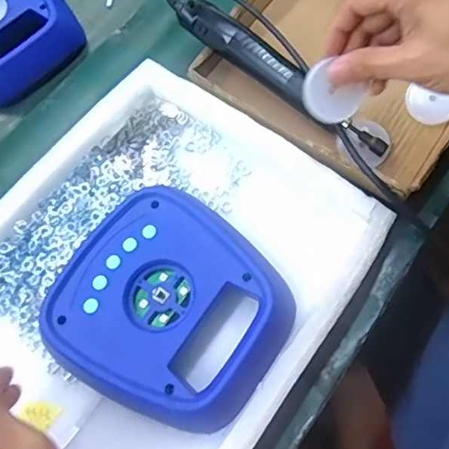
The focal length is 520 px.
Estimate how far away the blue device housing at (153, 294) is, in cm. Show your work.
Opposite edges: (79, 248), (263, 378)
Actual size ≈ 18.0 cm
Apparent size = √((263 − 79)² + (378 − 248)²) = 225 px
Distance = focal length × actual size ÷ apparent size = 520 × 18.0 ÷ 225 = 41.6 cm
